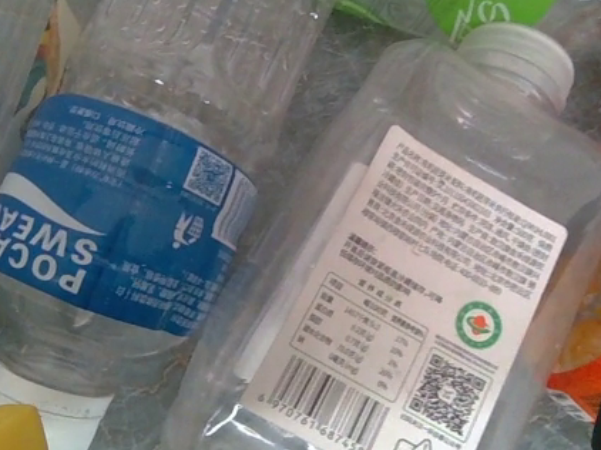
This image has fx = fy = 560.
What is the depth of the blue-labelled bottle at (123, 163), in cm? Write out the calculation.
Physical size: about 6.0 cm
Edges: (32, 119), (245, 222)
Apparent size = sqrt((245 - 32)^2 + (222 - 119)^2) = 237 px
Distance from the camera = focal length * physical size / apparent size = 560 * 6.0 / 237 = 14.2 cm
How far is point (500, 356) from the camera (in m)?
0.149
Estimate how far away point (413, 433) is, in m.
0.143
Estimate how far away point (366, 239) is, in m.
0.149
